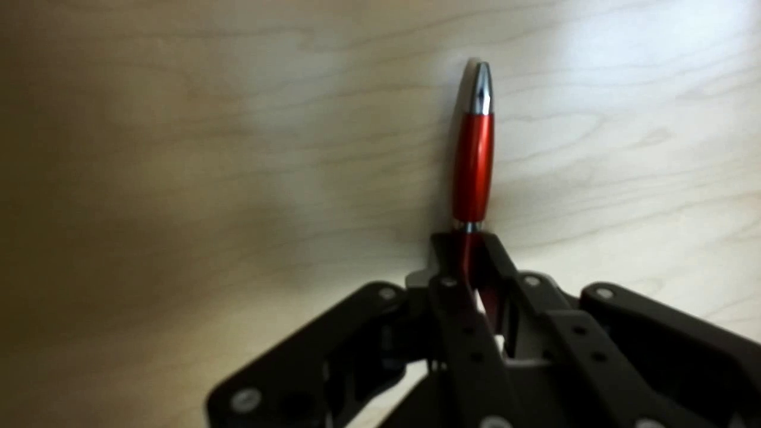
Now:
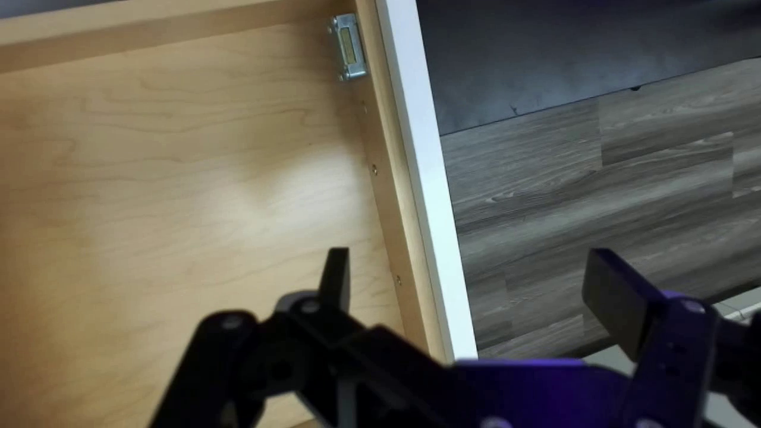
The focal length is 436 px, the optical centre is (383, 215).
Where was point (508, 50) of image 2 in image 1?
out of view
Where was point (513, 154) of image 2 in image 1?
out of view
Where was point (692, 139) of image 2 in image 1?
out of view
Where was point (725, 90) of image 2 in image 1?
out of view
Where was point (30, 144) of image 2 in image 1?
out of view
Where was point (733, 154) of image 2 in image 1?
out of view
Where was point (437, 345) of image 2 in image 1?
out of view
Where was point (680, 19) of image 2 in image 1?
out of view
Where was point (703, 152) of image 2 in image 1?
out of view
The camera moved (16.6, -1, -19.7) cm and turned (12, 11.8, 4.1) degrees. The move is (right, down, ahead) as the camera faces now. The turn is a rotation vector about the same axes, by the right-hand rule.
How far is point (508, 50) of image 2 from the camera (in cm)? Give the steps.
Same point in image 1: out of view, so can't triangulate
Depth by eye ≈ 35.9 cm
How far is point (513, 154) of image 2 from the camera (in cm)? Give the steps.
Same point in image 1: out of view, so can't triangulate
Depth by eye ≈ 123.2 cm
